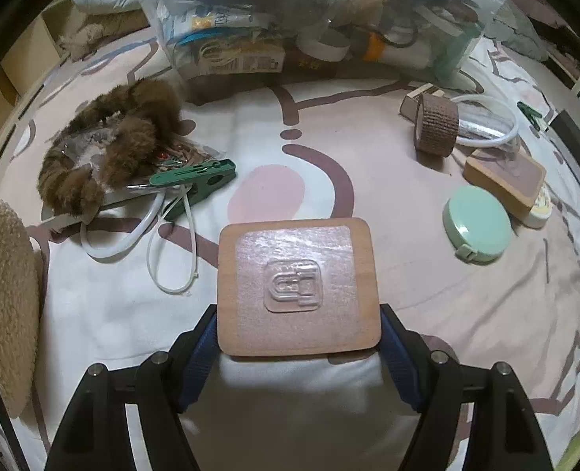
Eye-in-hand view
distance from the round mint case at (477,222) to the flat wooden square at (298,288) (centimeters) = 11.1
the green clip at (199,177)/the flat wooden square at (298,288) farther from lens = green clip
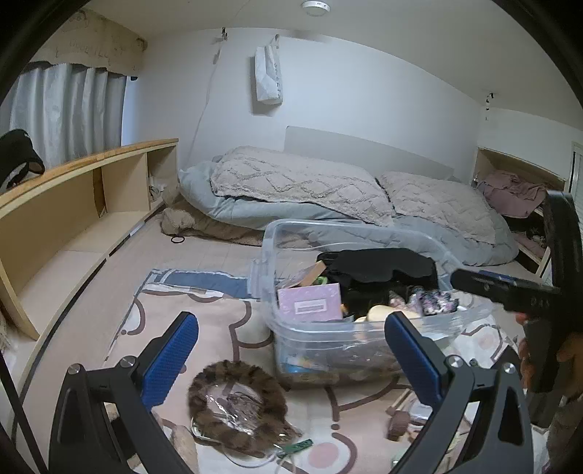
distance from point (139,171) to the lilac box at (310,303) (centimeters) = 82.0
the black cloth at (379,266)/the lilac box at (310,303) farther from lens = black cloth
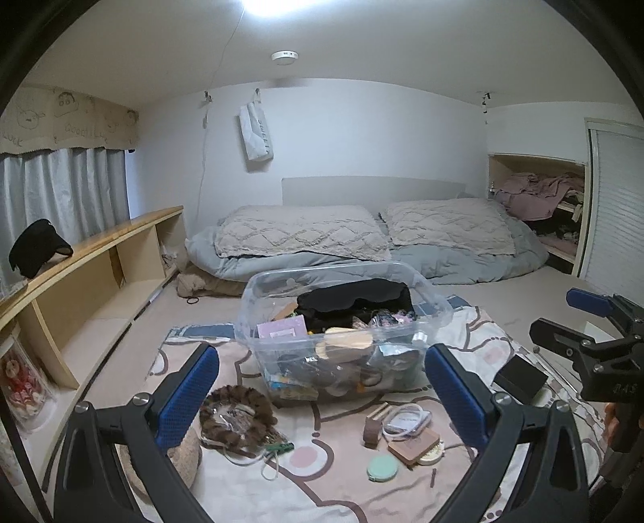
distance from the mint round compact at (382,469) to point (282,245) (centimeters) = 78.8
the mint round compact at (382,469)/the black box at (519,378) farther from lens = black box
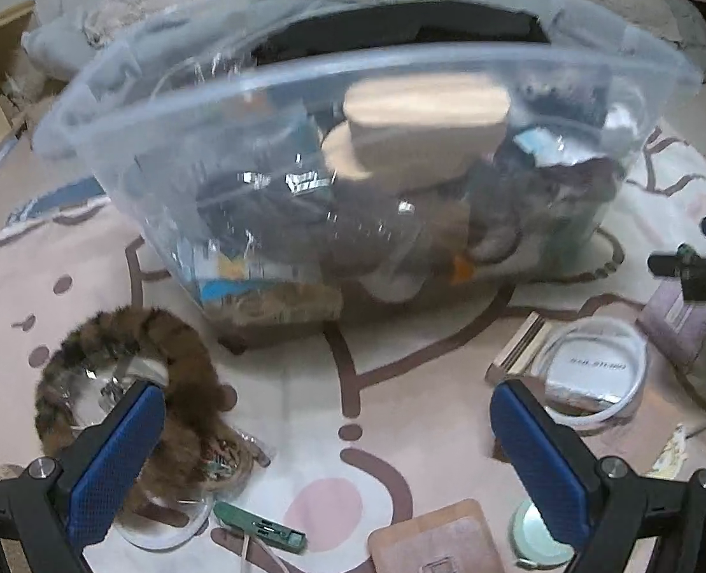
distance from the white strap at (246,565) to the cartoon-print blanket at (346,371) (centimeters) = 14.3
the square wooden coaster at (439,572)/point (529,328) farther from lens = point (529,328)
